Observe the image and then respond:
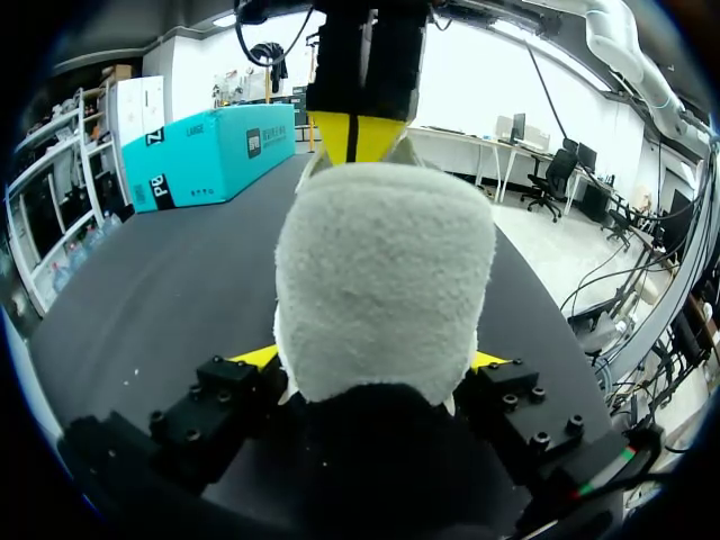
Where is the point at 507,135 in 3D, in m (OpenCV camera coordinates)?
(1.990, -1.802, 2.520)

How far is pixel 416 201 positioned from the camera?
0.164 feet

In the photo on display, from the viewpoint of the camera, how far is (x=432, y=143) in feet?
9.148

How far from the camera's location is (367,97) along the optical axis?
78mm

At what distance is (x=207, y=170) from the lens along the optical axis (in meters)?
0.292

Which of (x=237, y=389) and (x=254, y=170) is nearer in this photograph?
(x=237, y=389)

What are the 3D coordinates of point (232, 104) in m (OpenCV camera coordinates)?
(-1.846, -2.216, 2.329)

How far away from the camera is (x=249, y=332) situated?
0.469 feet

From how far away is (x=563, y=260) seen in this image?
1587 mm

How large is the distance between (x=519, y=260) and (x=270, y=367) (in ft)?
0.863

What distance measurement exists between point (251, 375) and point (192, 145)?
0.376 meters

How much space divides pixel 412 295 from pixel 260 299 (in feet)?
0.483

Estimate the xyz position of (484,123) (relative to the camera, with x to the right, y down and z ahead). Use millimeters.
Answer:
(1597, -1901, 2489)

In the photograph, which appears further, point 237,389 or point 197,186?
point 197,186

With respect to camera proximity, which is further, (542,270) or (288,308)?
(542,270)

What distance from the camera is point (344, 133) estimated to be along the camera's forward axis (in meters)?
0.092

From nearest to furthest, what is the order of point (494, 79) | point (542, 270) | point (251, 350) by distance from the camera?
point (251, 350), point (542, 270), point (494, 79)

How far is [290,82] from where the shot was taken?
6.849 ft

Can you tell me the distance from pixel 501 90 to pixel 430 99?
1075 millimetres

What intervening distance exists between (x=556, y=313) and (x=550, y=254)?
2084 millimetres

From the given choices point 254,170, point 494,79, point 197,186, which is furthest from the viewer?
point 494,79

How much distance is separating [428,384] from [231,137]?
0.415m

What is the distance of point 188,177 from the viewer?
294mm
